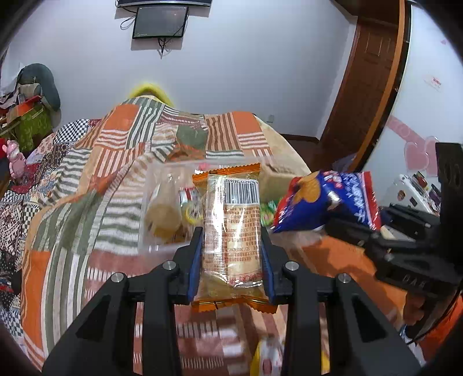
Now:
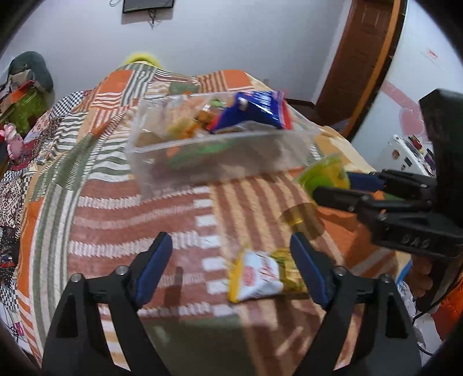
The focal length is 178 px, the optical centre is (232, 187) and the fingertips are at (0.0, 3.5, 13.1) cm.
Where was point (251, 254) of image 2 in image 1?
[268, 348]
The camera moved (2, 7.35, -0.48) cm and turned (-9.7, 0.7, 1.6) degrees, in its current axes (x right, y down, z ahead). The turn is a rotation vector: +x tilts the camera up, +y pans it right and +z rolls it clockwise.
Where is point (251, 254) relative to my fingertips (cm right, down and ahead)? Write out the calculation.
Match in image 1: (268, 348)
Lens distortion: too large to triangulate
Depth by eye ≈ 14.4 cm
Right of the camera ≈ 1.6 cm
Down from the camera ≈ 5.8 cm
From the fingertips = (right, down, depth) − fingertips = (1.6, 5.8, 14.4) − (0.0, 3.5, 13.1) = (1.6, 2.3, 1.3) cm
Between the fingers? no
